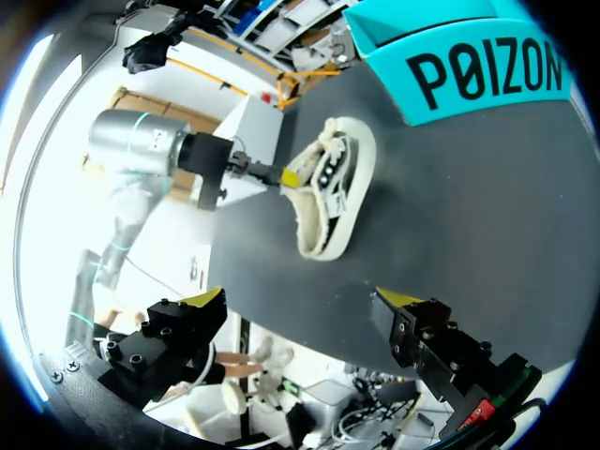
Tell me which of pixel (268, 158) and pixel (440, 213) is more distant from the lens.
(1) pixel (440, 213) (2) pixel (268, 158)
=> 2
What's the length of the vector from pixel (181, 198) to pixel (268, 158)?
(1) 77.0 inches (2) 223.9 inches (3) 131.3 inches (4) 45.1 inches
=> 4
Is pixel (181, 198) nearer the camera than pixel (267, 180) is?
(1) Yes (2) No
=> 2
